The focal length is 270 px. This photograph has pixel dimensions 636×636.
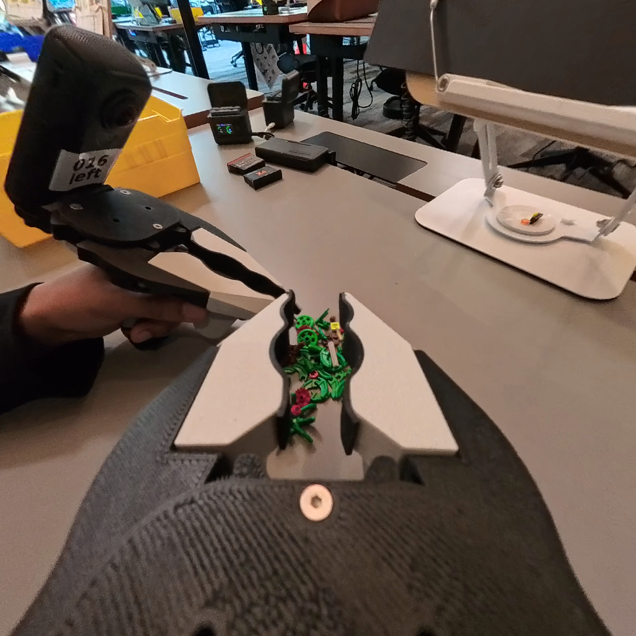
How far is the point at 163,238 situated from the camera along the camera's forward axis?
185mm

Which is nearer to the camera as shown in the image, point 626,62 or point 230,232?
point 626,62

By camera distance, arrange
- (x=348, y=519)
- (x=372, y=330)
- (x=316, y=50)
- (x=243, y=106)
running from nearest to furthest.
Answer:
(x=348, y=519) → (x=372, y=330) → (x=243, y=106) → (x=316, y=50)

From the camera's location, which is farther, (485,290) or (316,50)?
(316,50)

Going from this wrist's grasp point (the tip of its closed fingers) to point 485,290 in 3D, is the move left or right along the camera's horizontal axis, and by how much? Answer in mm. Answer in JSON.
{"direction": "right", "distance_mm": 173}

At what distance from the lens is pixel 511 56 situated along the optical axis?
8.50 inches

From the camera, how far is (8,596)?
149 millimetres

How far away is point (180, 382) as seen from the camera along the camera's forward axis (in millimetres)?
79

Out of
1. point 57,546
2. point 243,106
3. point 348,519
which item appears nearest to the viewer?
point 348,519

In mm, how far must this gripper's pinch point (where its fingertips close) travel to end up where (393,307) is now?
137

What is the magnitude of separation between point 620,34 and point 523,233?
0.561 feet

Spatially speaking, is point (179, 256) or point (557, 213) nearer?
point (179, 256)

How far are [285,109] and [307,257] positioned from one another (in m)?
0.460

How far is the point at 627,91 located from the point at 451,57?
5.61 inches

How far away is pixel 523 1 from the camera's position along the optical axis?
0.206 metres

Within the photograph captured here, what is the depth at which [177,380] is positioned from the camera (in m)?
0.080

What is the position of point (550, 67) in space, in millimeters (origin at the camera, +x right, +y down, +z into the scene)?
(174, -188, 200)

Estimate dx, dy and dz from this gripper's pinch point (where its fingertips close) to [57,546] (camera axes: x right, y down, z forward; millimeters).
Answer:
(-158, 153, 9)

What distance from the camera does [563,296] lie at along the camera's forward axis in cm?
26.4

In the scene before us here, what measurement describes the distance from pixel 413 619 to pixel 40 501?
9.98 inches

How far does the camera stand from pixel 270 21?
1.787 metres

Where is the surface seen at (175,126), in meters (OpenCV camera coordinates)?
(-0.203, -0.273, 0.379)

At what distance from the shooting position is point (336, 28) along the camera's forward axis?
59.46 inches

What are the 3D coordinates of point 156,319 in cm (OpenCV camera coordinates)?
(-12.4, 0.1, 20.4)

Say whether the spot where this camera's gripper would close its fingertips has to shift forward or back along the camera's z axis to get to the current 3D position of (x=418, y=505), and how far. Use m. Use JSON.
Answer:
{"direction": "back", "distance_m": 0.103}

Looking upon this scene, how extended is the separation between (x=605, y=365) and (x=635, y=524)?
11.3 cm

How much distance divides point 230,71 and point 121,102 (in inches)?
231.72
